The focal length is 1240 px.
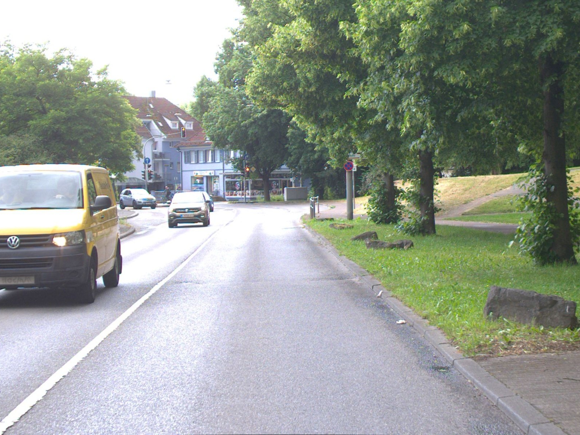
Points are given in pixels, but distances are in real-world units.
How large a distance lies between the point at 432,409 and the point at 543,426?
112 cm

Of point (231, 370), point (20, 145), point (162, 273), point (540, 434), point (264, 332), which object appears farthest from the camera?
point (20, 145)

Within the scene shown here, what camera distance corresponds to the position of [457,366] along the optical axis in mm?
11027

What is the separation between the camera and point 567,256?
20.1 metres

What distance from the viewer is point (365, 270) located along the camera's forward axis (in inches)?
868

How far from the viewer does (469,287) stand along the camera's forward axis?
16.0 metres

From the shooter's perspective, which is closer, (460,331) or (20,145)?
(460,331)

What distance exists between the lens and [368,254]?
2525cm

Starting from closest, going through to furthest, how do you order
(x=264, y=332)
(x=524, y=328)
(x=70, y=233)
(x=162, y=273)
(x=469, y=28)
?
(x=524, y=328), (x=264, y=332), (x=469, y=28), (x=70, y=233), (x=162, y=273)

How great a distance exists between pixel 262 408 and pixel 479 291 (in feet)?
23.9

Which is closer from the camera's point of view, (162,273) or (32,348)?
(32,348)

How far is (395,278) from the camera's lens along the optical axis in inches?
761

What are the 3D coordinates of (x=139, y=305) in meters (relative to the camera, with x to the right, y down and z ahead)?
(-2.01, 1.17, 16.60)

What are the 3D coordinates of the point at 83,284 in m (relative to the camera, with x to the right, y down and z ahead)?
(-2.95, 0.95, 17.70)

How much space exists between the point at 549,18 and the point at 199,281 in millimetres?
7836

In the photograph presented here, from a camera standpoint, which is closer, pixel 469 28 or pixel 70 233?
pixel 469 28

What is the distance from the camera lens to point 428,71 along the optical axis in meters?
16.6

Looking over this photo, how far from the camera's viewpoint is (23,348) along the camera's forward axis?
481 inches

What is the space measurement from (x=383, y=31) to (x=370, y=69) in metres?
4.29

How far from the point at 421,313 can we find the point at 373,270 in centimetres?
711

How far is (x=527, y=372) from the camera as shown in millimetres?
10134

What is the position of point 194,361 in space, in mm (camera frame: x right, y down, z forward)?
(-863, 1294, 11229)

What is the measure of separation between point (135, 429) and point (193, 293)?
414 inches
